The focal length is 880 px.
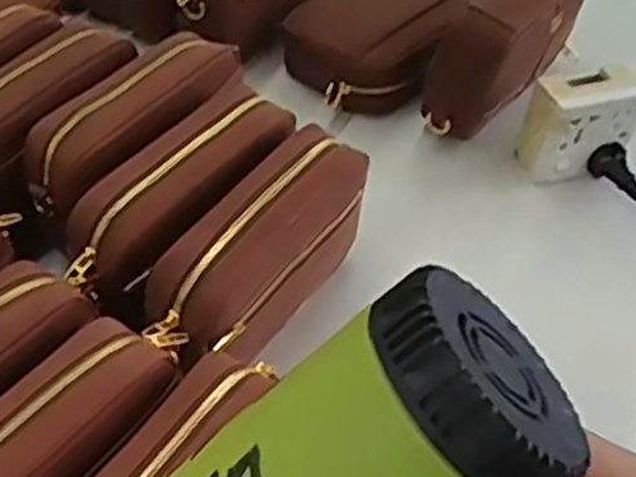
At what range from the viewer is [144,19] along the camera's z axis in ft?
2.629

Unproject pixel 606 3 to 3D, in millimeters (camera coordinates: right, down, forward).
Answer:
(245, -200, 768)

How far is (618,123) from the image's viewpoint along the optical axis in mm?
727

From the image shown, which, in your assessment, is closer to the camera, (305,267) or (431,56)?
(305,267)

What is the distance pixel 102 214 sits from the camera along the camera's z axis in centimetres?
58.1

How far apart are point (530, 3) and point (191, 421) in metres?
0.465

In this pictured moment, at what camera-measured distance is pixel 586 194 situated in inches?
29.47

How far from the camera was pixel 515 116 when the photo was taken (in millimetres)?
736

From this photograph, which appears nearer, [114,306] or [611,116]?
[114,306]

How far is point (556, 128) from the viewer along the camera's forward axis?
710 millimetres

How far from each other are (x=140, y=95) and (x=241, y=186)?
0.120 meters

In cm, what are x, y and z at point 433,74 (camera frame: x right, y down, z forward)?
(9.5, -13.4, 72.9)

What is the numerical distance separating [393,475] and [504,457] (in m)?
0.027

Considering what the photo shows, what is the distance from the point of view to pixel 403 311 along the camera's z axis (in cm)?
22.7

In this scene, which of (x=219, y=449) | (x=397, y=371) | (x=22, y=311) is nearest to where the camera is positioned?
(x=397, y=371)

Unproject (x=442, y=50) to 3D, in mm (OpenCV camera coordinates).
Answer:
(98, -149, 705)

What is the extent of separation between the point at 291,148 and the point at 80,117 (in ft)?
0.491

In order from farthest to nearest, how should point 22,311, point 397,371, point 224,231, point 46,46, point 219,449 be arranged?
point 46,46 > point 224,231 > point 22,311 > point 219,449 > point 397,371

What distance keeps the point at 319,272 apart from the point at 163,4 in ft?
1.022

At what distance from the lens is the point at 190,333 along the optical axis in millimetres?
540

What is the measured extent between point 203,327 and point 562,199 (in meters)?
0.360

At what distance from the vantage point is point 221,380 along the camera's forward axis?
49.1 centimetres

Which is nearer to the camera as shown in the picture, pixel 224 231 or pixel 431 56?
pixel 224 231
